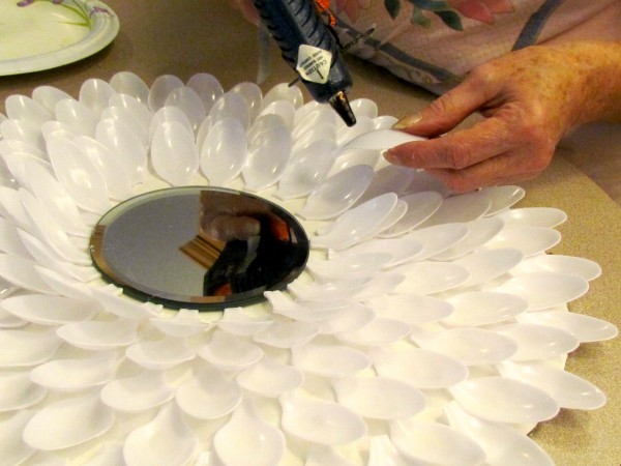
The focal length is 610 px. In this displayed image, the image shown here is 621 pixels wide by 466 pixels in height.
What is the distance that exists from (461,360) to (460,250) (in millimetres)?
122

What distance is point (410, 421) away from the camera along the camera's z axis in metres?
0.36

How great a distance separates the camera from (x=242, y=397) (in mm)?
355

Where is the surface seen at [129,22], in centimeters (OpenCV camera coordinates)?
(-28, -32, 92)

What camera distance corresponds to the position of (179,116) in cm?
60

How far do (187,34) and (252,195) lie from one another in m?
0.46

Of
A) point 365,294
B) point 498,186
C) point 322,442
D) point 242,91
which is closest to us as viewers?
point 322,442

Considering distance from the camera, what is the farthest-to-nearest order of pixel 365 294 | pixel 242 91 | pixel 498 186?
pixel 242 91 > pixel 498 186 > pixel 365 294

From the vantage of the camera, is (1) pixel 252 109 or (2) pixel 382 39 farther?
(2) pixel 382 39

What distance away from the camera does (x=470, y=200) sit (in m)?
0.54

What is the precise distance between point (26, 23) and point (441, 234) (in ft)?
2.28

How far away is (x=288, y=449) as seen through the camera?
0.34 metres

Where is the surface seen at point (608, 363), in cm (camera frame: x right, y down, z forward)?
(22, 10, 44)

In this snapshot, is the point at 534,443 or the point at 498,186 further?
the point at 498,186

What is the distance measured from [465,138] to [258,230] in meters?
0.19

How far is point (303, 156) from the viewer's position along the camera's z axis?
0.58 m

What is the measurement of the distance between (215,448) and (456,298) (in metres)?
0.21

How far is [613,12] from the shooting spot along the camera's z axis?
0.72m

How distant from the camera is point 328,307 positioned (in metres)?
0.39

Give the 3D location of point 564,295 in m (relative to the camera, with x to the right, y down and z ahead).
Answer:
(0.19, 0.05, 0.45)

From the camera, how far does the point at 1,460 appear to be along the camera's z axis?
0.31 metres

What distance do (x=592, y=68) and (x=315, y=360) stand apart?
45 centimetres

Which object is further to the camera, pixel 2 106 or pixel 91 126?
pixel 2 106
